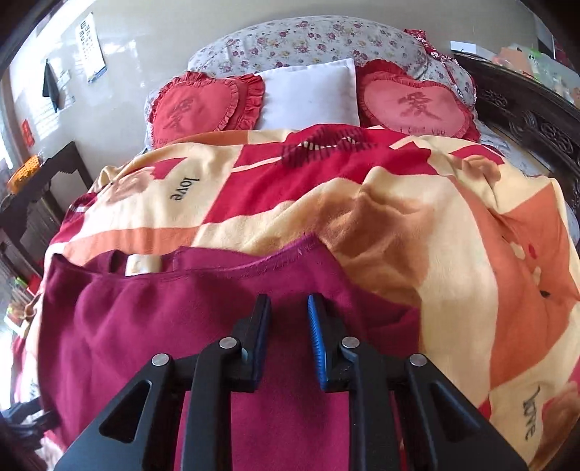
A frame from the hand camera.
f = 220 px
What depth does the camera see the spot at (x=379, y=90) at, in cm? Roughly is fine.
52 centimeters
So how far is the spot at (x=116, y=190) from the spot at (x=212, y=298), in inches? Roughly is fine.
13 inches
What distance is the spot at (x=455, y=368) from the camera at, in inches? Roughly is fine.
4 inches
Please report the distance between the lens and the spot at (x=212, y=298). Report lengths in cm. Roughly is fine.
13 centimeters
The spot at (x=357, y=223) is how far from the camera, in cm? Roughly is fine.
16 centimeters
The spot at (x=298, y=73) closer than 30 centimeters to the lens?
No
